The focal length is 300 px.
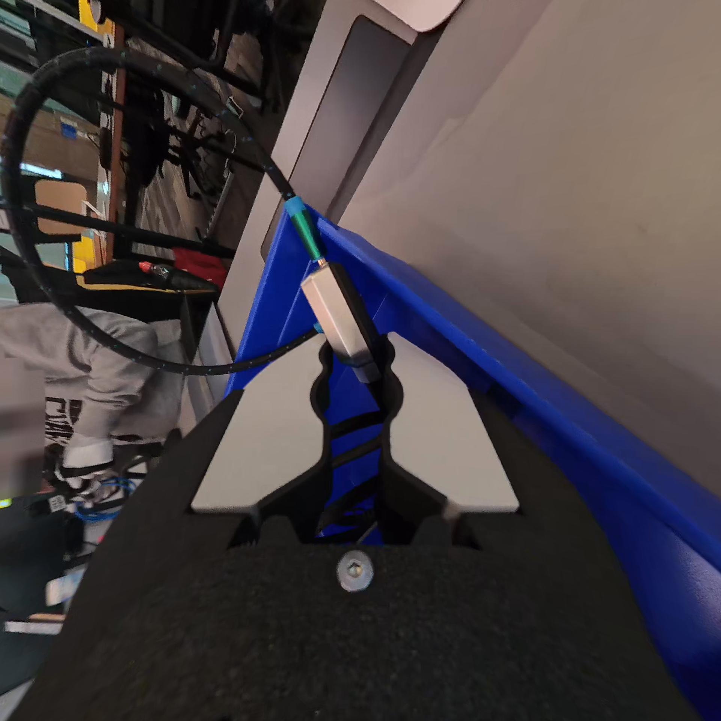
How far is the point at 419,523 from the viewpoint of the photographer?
7.1 cm

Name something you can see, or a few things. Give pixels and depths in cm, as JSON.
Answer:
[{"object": "switch", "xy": [338, 320], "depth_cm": 11.1}]

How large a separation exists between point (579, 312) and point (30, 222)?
2744 millimetres

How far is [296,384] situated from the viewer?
9.6 centimetres

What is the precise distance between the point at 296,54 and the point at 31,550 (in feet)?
12.511

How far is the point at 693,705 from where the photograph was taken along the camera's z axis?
0.412ft

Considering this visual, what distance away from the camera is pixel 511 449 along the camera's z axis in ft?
0.245

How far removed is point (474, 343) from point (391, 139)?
0.230m

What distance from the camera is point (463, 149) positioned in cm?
20.2

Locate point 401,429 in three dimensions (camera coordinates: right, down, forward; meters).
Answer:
(0.011, 0.018, 0.080)

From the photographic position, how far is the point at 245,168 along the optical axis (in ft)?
6.490

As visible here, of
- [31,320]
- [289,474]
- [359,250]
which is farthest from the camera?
[31,320]

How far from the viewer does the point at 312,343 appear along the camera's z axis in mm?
116

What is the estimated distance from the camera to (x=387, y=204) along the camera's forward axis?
9.88 inches

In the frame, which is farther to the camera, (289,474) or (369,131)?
(369,131)

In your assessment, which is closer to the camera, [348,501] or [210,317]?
[348,501]

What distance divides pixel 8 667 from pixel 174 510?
368.6cm

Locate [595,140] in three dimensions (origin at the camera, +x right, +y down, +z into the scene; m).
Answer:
(0.118, -0.110, 0.152)
